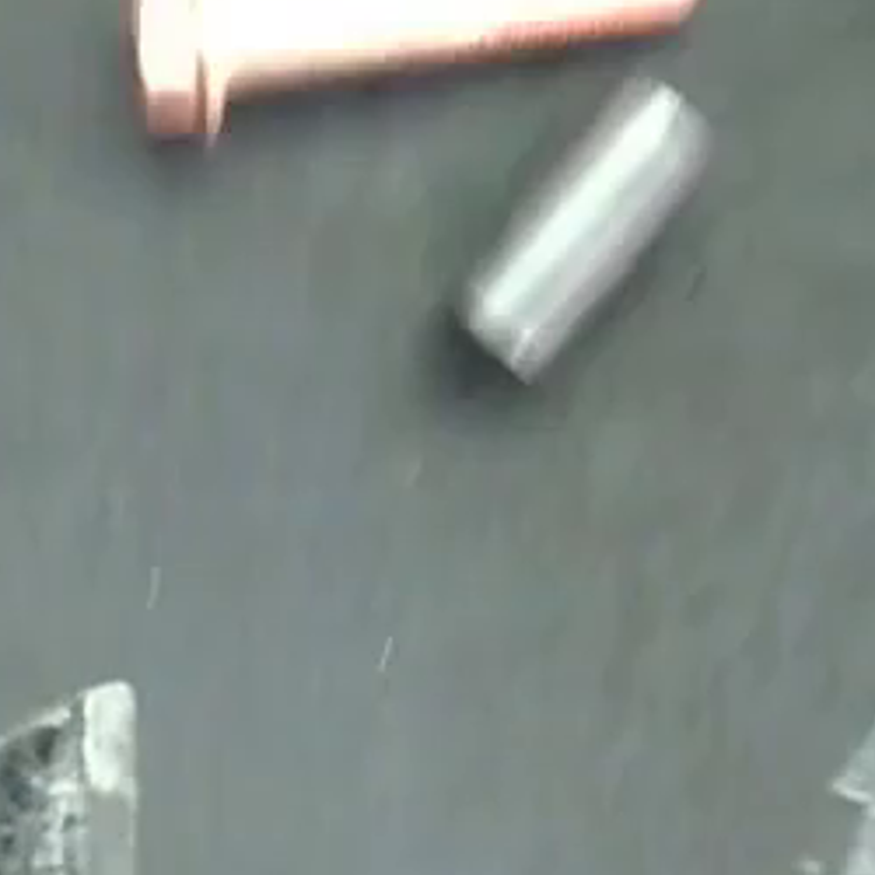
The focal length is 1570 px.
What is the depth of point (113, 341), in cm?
22.0
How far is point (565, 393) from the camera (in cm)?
22.1
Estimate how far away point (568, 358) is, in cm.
22.1
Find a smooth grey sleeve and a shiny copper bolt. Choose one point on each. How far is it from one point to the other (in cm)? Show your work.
Smooth grey sleeve: at (586, 229), depth ≈ 21.0 cm
Shiny copper bolt: at (425, 8), depth ≈ 21.2 cm
Gap in the image plane ≈ 3.7 cm
Depth gap = 21.2 - 21.0 = 0.2 cm
Distance = √(gap in the image plane² + depth gap²) = √(3.7² + 0.2²) = 3.7 cm
